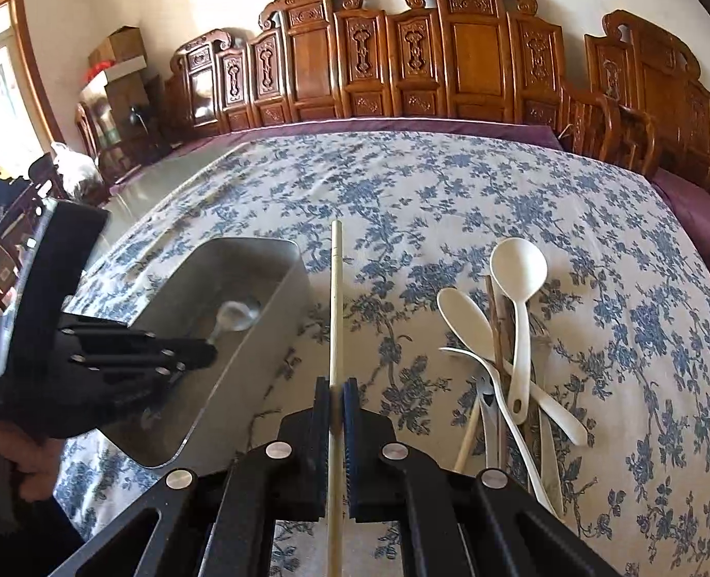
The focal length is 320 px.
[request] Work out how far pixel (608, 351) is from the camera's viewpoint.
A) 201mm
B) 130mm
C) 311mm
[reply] A)
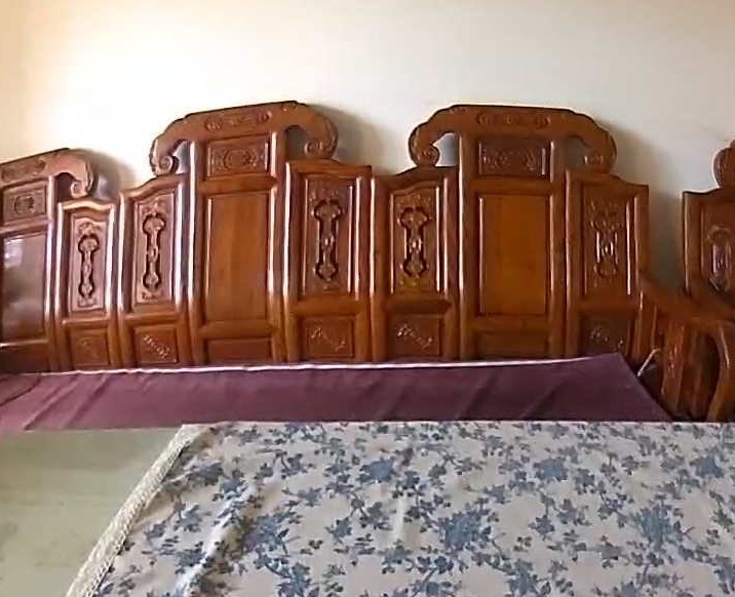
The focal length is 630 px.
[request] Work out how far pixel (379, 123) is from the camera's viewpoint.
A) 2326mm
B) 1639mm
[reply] B)
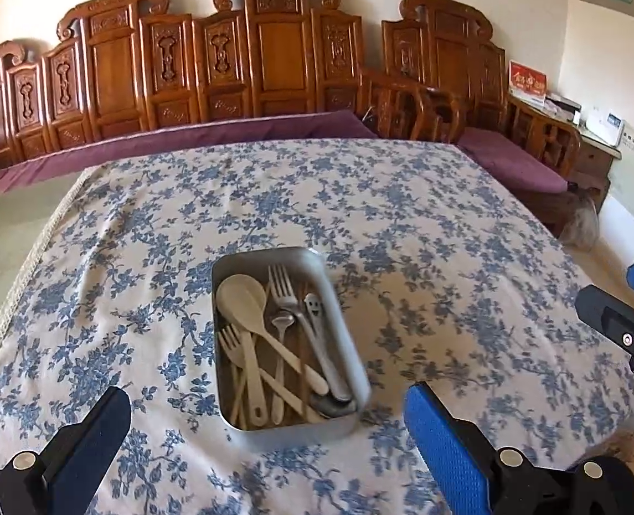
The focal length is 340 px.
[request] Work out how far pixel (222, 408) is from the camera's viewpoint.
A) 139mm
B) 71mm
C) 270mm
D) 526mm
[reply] C)
